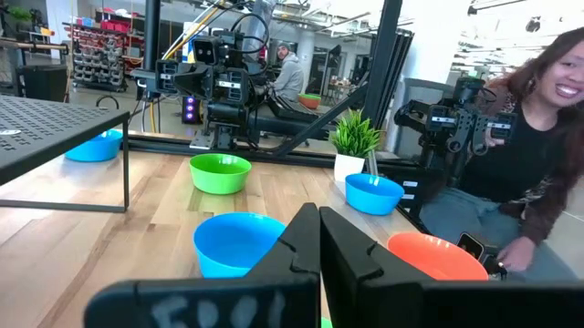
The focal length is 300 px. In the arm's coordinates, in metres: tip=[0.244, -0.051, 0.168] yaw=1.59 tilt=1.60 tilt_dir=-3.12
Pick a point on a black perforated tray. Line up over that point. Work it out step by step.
Black perforated tray: at (53, 126)
Where the gripper would land: below the picture
Offset right in the picture ≈ -0.257 m
Offset up in the picture ≈ 0.200 m
Picture right, in the arm's axes = (cos(yaw), sin(yaw)) = (cos(1.59), sin(1.59)) = (-0.019, 1.000)
Picture up, in the arm's axes = (-sin(yaw), cos(yaw)) = (-1.000, -0.019)
Move = offset right · picture right + offset up · picture up = -0.257 · (-0.019, 1.000) + 0.200 · (-1.000, -0.019) = (-0.195, -0.261) m
Target = tip + move = (0.244, -0.051) + (-0.195, -0.261) = (0.049, -0.312) m
Distance to move = √((-0.195)² + (-0.261)²) = 0.326 m
Already lined up (within 0.02 m)? 0.326 ≥ 0.02, so no
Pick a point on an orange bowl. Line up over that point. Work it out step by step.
Orange bowl: at (432, 255)
Where the gripper would land: below the picture
Offset right in the picture ≈ 0.249 m
Offset up in the picture ≈ 0.311 m
Picture right, in the arm's axes = (cos(yaw), sin(yaw)) = (cos(1.59), sin(1.59)) = (-0.019, 1.000)
Picture up, in the arm's axes = (-sin(yaw), cos(yaw)) = (-1.000, -0.019)
Move = offset right · picture right + offset up · picture up = 0.249 · (-0.019, 1.000) + 0.311 · (-1.000, -0.019) = (-0.316, 0.243) m
Target = tip + move = (0.244, -0.051) + (-0.316, 0.243) = (-0.072, 0.192) m
Distance to move = √((-0.316)² + 0.243²) = 0.399 m
Already lined up (within 0.02 m)? 0.399 ≥ 0.02, so no
